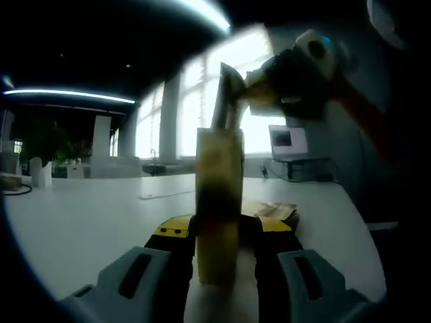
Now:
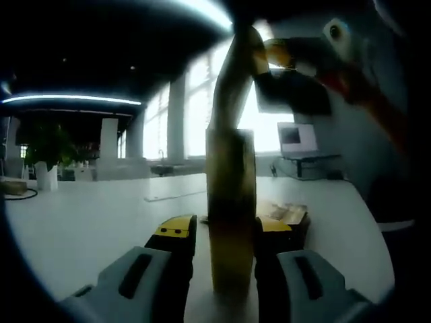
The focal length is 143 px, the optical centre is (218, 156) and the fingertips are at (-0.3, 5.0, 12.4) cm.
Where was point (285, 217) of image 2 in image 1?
[273, 214]
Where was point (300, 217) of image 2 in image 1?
[288, 214]
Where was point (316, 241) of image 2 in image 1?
[305, 237]
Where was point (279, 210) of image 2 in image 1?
[267, 208]
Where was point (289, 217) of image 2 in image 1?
[277, 214]
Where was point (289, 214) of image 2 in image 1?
[277, 212]
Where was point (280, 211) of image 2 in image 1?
[269, 209]
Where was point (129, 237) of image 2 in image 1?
[125, 234]
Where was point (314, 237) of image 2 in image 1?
[303, 234]
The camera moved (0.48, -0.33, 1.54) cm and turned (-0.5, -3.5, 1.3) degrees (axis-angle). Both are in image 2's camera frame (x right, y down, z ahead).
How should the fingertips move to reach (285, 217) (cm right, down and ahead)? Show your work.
Same point in image 1: (273, 214)
Lens distortion: too large to triangulate
Depth by eye ≈ 20.6 cm
Right of the camera ≈ 11.2 cm
Down from the camera ≈ 10.2 cm
Offset = (right, down, depth) - fingertips = (11.2, 10.2, 20.6) - (-0.3, 5.0, 12.4) = (11.5, 5.2, 8.2) cm
Between the fingers? no
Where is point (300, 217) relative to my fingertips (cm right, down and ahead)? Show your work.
Same point in image 1: (288, 214)
Lens distortion: too large to triangulate
Depth by eye ≈ 19.1 cm
Right of the camera ≈ 13.5 cm
Down from the camera ≈ 10.1 cm
Offset = (right, down, depth) - fingertips = (13.5, 10.1, 19.1) - (-0.3, 5.0, 12.4) = (13.8, 5.1, 6.7) cm
Between the fingers? no
